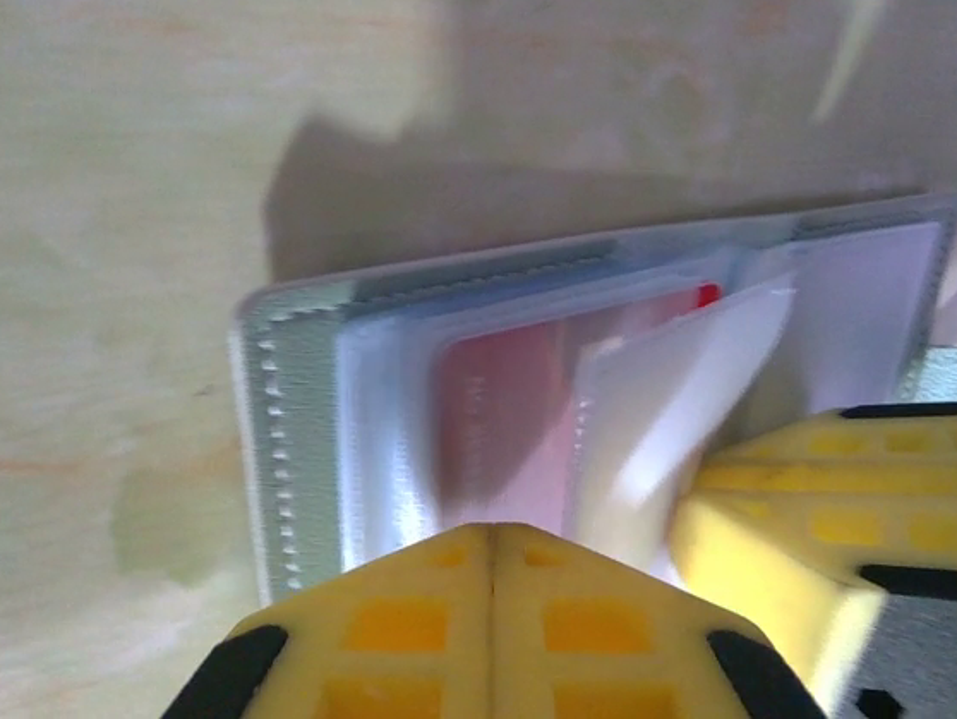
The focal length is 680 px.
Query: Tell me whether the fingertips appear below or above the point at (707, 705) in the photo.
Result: above
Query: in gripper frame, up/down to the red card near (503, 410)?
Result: up by 1.3 cm
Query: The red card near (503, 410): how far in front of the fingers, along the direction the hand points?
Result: 0.8 cm
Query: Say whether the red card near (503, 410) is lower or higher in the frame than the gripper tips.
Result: higher
